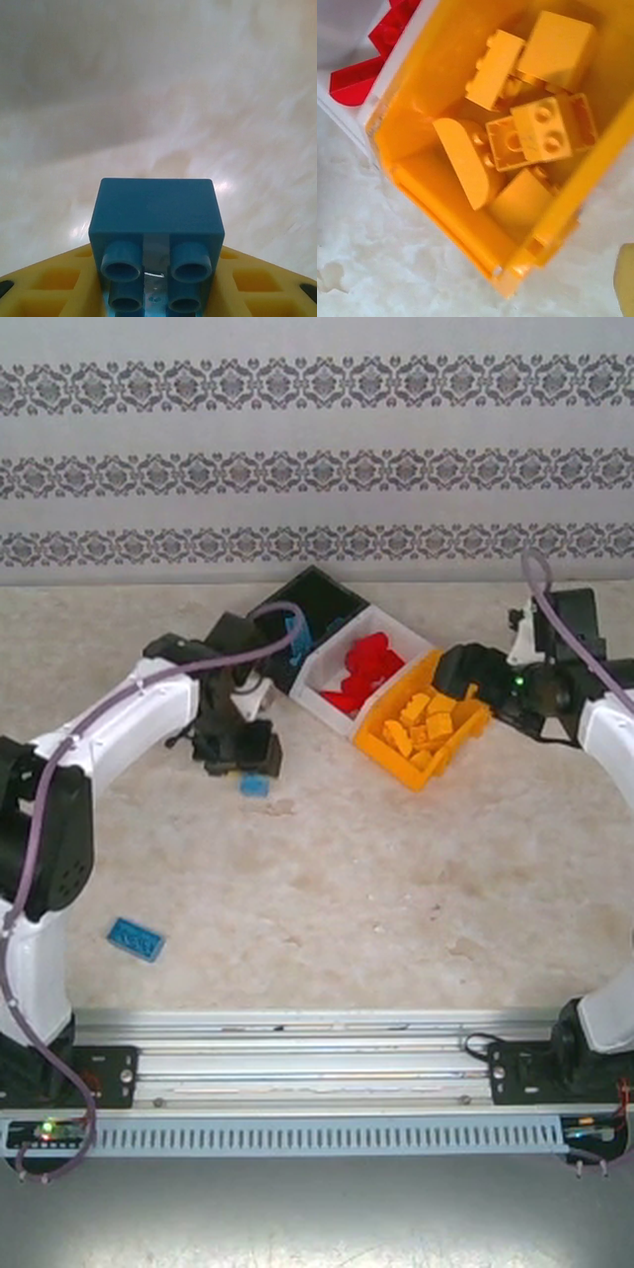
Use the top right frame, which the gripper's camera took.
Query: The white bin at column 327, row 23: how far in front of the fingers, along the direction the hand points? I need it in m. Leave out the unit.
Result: 0.241
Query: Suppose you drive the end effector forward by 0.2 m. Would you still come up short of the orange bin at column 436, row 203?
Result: No.
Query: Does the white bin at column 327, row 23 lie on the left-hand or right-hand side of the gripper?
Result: left
